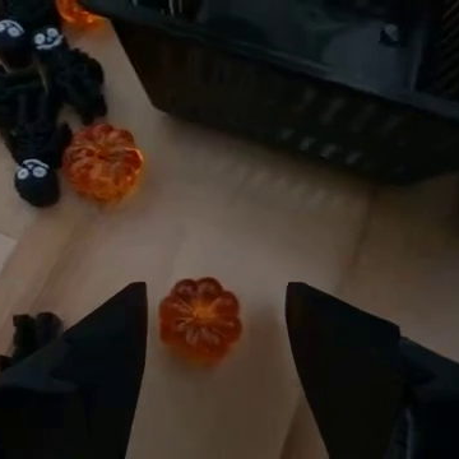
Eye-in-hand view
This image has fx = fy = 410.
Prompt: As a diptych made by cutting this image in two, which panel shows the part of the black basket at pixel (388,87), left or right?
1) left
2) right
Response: 2

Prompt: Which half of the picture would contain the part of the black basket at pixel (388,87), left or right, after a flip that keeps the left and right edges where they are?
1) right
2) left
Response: 1

